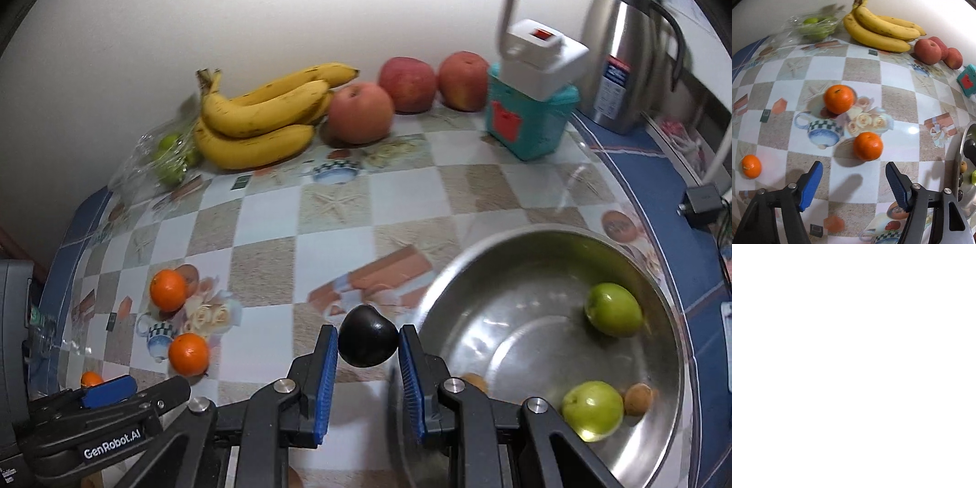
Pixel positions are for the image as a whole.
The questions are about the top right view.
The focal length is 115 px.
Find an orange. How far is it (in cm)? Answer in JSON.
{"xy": [867, 146], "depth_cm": 12.6}
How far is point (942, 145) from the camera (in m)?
0.164
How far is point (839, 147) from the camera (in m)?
0.153
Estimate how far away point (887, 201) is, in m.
0.138
